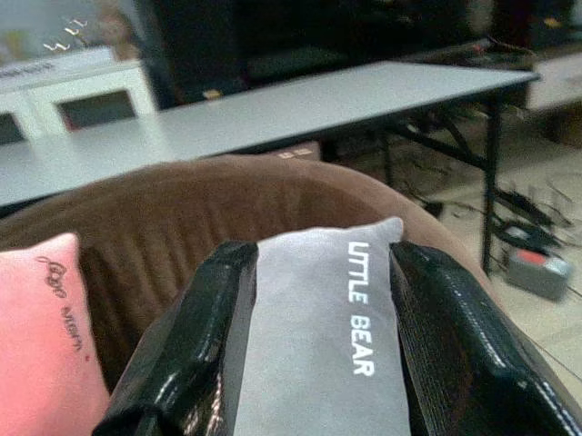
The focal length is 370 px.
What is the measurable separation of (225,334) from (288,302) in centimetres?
36.6

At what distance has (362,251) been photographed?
438mm

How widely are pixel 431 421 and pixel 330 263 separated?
35.8 centimetres

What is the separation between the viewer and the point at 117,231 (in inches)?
22.15

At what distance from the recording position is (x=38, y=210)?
57.5 cm

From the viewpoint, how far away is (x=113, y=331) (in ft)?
1.786

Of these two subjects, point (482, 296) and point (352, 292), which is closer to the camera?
point (482, 296)

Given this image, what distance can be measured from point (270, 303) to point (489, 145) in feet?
2.479

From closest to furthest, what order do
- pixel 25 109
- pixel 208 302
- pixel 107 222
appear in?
pixel 208 302 → pixel 107 222 → pixel 25 109

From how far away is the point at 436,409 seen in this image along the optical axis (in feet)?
0.226

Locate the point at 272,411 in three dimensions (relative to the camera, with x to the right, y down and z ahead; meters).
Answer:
(-0.023, 0.194, 0.369)

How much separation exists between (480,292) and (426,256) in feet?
0.067

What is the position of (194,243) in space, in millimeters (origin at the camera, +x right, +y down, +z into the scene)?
(-156, 40, 575)

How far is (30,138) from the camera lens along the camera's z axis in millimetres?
1148

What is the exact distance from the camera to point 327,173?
0.590 metres

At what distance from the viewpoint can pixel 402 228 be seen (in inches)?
18.44

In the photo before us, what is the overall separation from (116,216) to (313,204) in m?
0.302

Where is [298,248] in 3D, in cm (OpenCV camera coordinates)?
(0.5, 3.7, 45.9)

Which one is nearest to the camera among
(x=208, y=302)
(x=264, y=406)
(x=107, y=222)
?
(x=208, y=302)

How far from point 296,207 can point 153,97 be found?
35.82 inches

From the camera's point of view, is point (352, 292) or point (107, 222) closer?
point (352, 292)

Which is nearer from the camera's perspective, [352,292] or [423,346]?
[423,346]

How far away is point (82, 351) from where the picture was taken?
1.466 ft
